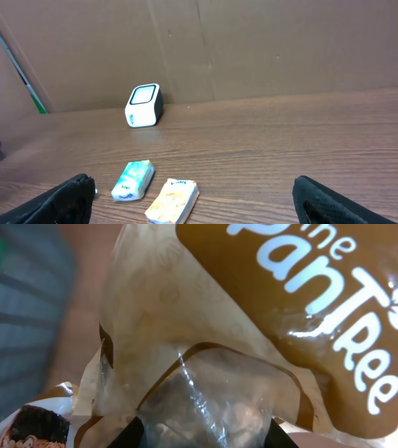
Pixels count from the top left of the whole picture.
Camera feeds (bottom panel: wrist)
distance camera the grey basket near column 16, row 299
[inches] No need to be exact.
About 14 in.
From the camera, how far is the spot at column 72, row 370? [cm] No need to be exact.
About 40 cm.
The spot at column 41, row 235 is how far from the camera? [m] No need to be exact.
About 0.37 m.
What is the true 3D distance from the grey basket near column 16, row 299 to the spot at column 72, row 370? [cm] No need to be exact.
About 14 cm.
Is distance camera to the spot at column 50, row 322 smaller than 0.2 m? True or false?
False.
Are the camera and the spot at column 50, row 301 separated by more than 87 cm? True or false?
False.
